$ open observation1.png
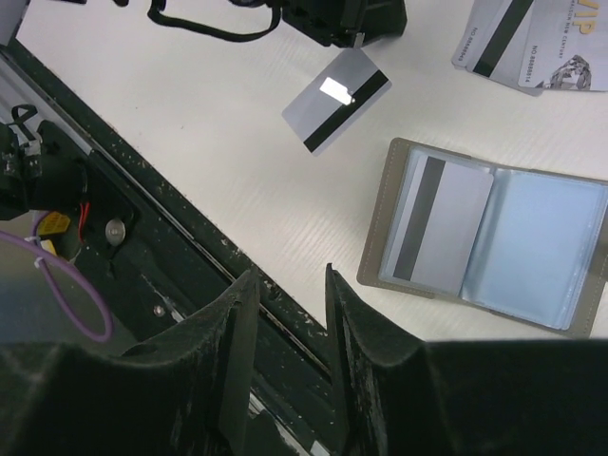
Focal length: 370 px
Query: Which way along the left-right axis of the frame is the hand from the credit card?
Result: left
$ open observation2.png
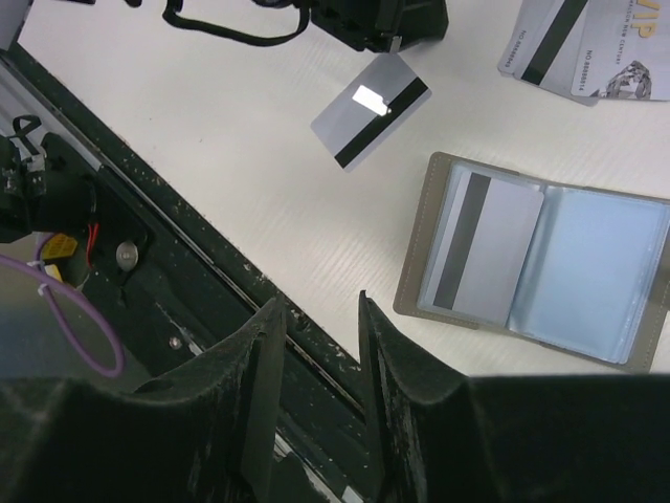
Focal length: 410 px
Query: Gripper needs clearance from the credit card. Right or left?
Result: left
